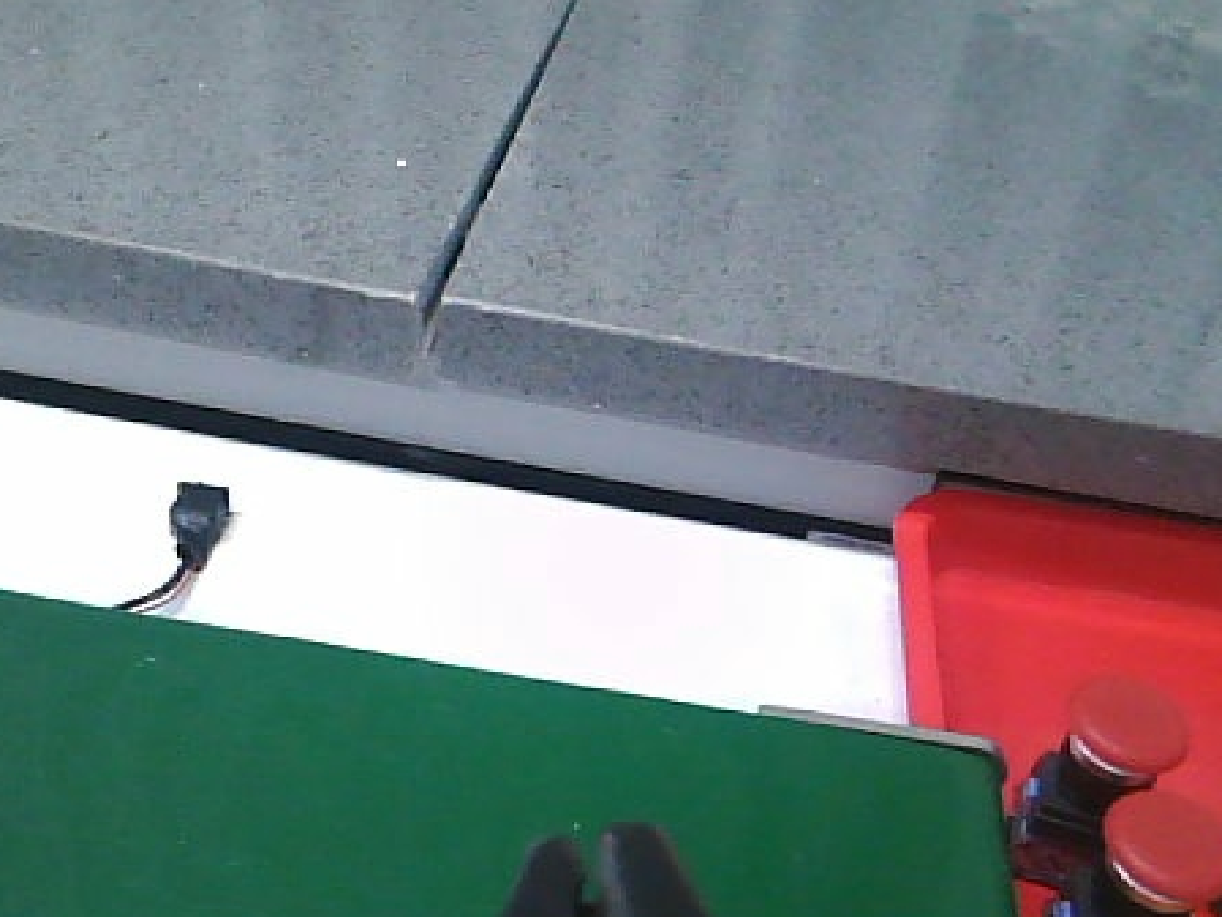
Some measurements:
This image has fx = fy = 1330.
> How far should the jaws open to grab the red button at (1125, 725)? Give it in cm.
~3.4 cm
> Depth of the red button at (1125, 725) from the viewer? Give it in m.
~0.410 m
